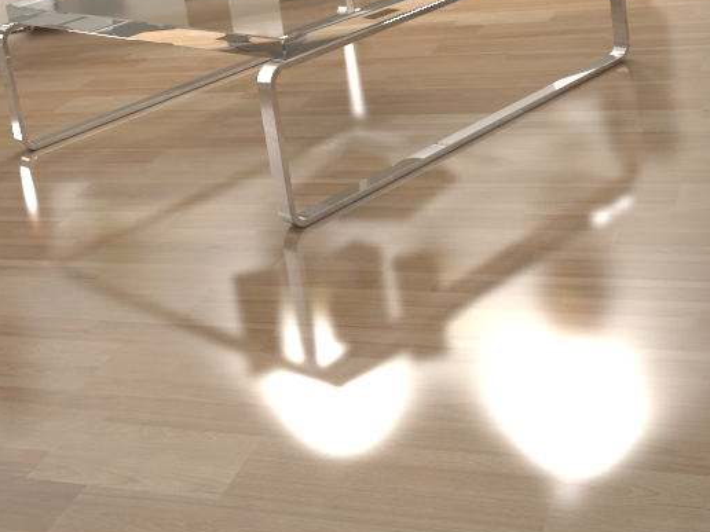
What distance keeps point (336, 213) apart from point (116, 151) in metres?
0.53

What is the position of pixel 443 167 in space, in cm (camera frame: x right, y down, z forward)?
(12, -14, 171)

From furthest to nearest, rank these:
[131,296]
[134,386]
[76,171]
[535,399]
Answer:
[76,171], [131,296], [134,386], [535,399]

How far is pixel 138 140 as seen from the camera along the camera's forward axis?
2007 millimetres

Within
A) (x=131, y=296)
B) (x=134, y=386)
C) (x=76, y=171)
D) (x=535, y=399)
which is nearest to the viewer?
(x=535, y=399)

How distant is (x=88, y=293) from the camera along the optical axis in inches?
58.7

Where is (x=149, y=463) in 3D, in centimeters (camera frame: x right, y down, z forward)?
(-19, 17, 115)

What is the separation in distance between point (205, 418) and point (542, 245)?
46 cm

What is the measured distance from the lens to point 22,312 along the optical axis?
1.47 meters

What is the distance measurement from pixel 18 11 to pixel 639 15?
3.79 ft

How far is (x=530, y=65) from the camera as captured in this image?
208cm

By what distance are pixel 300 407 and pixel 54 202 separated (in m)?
0.75

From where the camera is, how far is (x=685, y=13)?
2.25 meters

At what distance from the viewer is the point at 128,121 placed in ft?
6.93

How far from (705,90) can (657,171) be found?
33 centimetres

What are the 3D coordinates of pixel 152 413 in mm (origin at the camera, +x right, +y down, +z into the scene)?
(-197, 138, 1226)

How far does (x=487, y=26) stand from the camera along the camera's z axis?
7.74ft

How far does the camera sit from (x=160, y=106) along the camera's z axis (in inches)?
85.5

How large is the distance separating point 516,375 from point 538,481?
163 mm

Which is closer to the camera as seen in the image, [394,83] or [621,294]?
[621,294]

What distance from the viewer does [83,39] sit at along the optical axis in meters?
2.77

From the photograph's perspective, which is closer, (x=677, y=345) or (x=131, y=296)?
(x=677, y=345)
